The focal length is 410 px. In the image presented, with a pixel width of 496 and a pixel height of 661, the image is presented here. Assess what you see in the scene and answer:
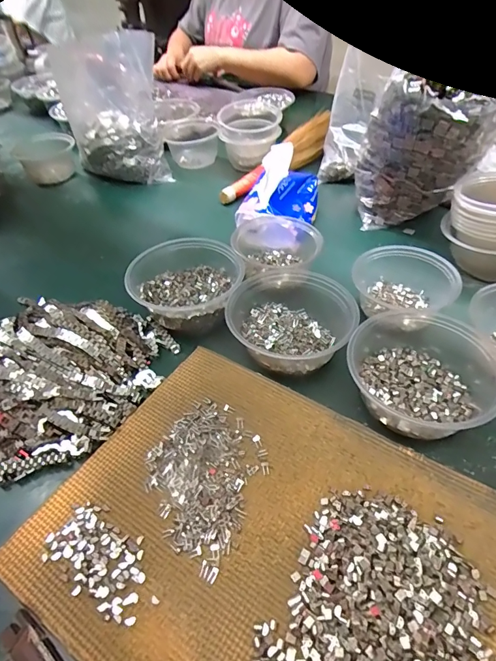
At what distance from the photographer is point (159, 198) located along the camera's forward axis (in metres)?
0.741

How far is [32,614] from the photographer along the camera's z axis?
287 mm

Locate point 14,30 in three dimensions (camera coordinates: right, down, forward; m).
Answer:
(-0.613, -0.787, 1.074)

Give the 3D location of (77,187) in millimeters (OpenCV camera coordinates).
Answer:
(-310, -261, 746)

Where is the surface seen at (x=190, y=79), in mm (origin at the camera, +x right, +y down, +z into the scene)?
(-149, -658, 1069)

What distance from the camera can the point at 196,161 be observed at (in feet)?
2.630

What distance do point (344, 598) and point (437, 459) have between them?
0.153 meters

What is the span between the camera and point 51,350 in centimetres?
41.0

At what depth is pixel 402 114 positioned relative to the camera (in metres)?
0.510

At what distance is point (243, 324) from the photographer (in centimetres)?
45.4

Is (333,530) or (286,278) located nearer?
(333,530)

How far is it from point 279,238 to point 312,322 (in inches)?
6.87

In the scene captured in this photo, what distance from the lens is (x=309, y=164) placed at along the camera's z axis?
765 mm

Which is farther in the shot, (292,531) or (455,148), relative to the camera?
(455,148)

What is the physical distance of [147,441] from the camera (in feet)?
1.248

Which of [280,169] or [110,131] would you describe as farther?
[110,131]

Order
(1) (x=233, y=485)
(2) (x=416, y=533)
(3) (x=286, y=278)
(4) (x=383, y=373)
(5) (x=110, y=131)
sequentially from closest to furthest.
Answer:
(2) (x=416, y=533)
(1) (x=233, y=485)
(4) (x=383, y=373)
(3) (x=286, y=278)
(5) (x=110, y=131)

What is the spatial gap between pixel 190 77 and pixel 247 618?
1162 mm

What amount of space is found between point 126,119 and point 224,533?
2.300 ft

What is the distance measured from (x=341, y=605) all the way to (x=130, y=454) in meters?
0.208

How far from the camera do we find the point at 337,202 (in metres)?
0.737

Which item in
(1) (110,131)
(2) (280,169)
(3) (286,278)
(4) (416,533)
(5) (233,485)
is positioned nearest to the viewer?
(4) (416,533)

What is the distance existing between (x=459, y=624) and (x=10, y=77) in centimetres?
137.9
